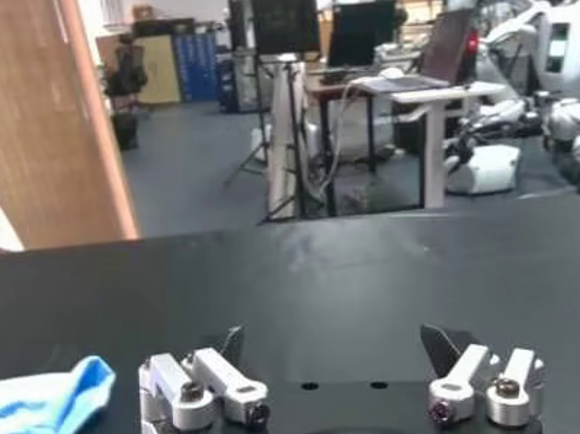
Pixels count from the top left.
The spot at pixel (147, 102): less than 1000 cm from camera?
Yes.
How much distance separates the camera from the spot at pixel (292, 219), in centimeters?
265 cm.
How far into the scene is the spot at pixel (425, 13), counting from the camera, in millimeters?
6108 mm.
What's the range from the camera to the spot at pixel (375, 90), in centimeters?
169 cm.
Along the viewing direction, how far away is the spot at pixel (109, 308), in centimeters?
49 cm.
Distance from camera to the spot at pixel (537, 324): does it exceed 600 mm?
No.
